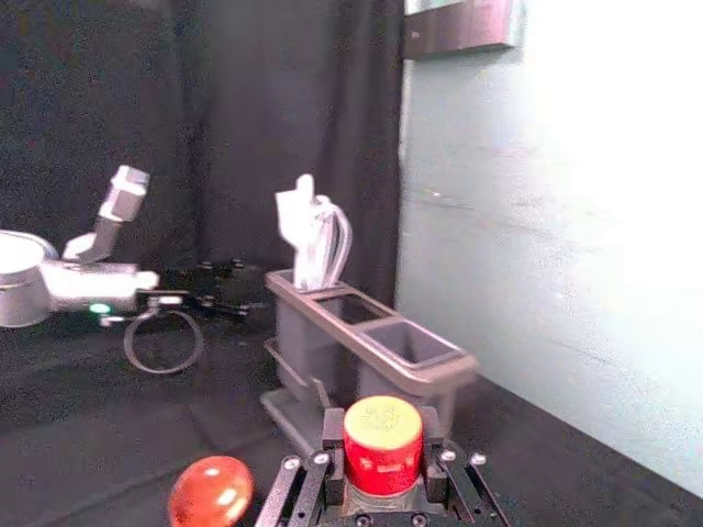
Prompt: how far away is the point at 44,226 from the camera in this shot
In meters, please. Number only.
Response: 0.806

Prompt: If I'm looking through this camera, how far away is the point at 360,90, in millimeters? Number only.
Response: 1002

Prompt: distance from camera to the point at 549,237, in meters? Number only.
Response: 0.806

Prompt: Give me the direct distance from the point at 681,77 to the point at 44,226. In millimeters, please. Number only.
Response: 1084

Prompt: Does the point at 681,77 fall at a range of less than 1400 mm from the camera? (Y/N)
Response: Y

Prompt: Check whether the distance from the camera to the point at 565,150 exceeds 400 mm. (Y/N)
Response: Y

